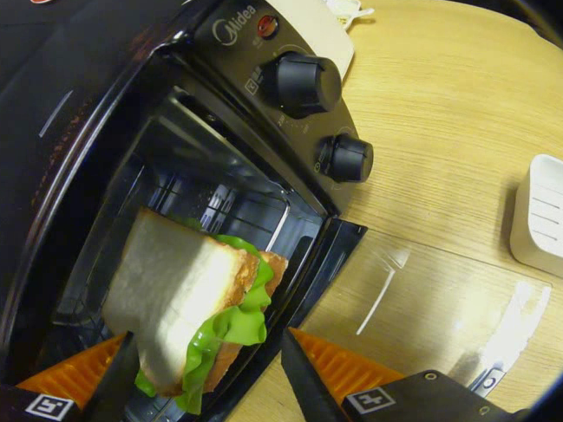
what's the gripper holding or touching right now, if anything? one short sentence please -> the gripper's fingers are open around the near end of the sandwich, but it doesn't look gripped yet.
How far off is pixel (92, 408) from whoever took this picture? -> 2 inches.
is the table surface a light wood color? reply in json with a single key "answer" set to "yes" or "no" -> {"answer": "yes"}
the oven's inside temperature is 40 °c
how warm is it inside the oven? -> 40 °c
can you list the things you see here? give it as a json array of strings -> ["toaster oven", "sandwich", "wire rack", "control knobs", "wooden table", "white slotted dish", "gripper fingers"]
